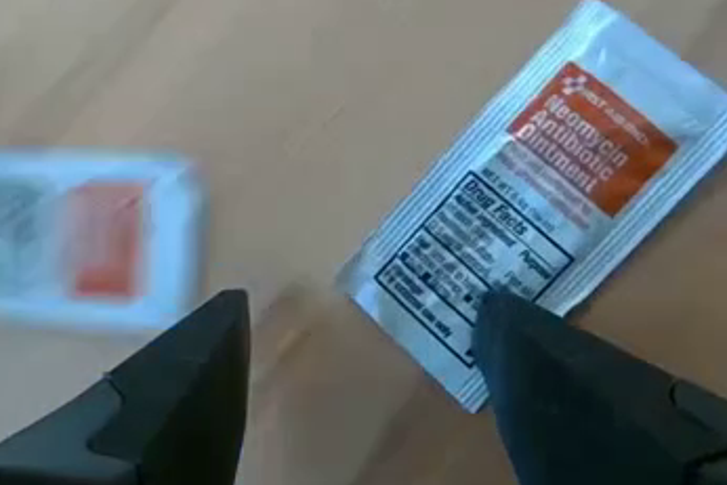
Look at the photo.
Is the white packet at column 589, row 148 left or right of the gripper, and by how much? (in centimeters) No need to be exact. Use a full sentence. Measured sideways from the fingers, the position of the white packet at column 589, row 148 is 3 centimeters to the right.
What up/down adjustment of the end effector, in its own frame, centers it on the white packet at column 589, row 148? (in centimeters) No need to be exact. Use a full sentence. The TCP, moving up or down in the gripper's frame to center on the white packet at column 589, row 148, needs to go 3 centimeters up.
